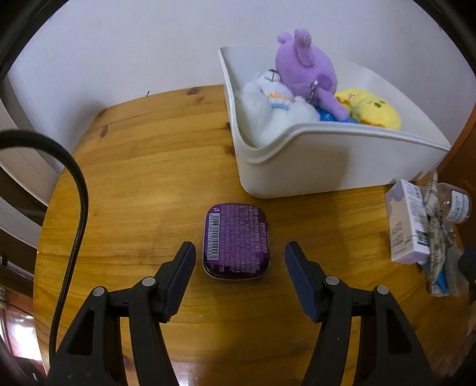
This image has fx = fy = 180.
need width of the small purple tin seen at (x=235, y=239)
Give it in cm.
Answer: 4 centimeters
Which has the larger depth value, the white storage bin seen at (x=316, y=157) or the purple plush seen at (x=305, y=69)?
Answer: the purple plush
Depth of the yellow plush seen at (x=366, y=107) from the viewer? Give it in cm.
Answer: 15 centimeters
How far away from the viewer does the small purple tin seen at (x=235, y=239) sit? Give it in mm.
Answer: 121 millimeters
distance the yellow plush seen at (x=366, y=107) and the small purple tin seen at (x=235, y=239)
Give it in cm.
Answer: 20 centimeters
